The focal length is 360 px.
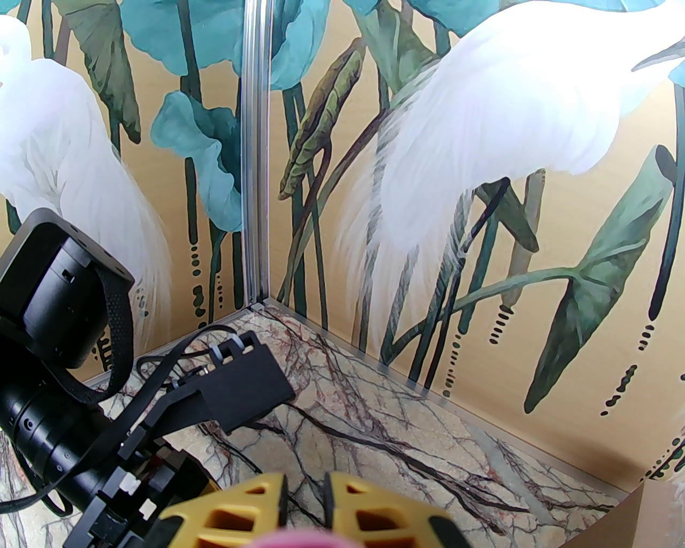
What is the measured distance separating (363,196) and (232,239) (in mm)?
269

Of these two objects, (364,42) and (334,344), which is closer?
(364,42)

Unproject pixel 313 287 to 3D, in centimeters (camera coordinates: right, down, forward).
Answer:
(0.9, 1.6, 60.1)

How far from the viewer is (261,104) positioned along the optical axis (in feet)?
1.741

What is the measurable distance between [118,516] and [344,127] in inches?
18.70

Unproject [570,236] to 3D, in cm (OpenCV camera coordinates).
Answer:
(26.9, -4.1, 28.9)

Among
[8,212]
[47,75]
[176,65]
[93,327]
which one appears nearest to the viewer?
[93,327]

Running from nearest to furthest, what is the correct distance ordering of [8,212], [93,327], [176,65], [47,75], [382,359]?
[93,327] → [47,75] → [8,212] → [176,65] → [382,359]

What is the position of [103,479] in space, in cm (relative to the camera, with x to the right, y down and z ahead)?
(-9.4, 9.3, 12.3)

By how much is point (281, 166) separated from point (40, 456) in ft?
1.727

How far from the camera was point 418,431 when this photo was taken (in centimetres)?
40.5

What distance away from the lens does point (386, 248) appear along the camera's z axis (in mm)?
471

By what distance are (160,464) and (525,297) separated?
381 millimetres

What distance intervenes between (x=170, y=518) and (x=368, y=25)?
49.0 centimetres

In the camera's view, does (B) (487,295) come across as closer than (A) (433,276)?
Yes

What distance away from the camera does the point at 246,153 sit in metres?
0.571

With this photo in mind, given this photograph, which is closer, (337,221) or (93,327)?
(93,327)

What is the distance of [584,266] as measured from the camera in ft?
0.933

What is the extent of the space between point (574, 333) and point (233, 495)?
392 mm

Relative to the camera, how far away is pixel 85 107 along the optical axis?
0.361 metres

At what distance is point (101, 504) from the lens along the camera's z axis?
10.1 centimetres

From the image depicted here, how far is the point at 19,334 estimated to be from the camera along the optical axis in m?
0.123

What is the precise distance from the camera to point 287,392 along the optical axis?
0.168m
